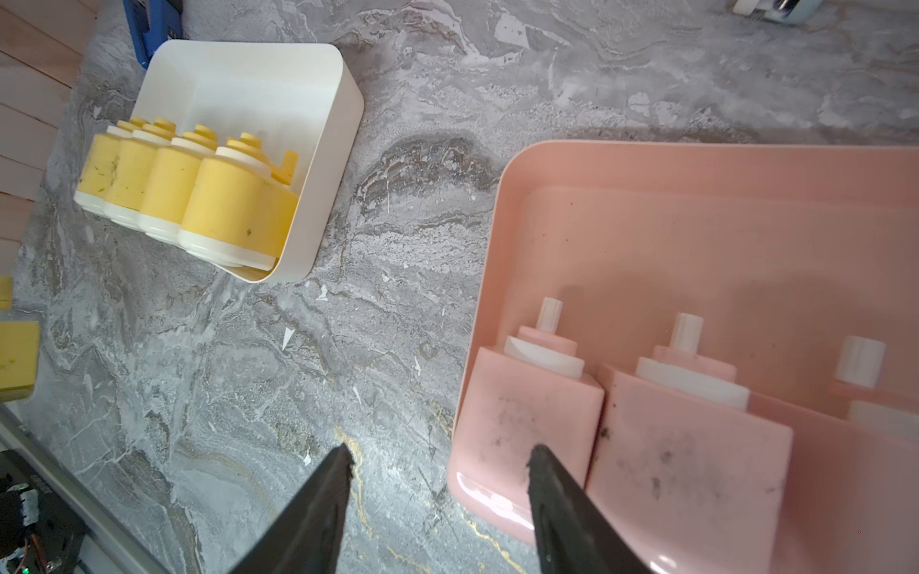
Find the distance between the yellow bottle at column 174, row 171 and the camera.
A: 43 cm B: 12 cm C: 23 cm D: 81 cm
C

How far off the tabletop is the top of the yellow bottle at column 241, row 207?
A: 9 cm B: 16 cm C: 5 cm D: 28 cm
A

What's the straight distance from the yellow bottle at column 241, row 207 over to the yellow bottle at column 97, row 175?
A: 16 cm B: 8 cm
A

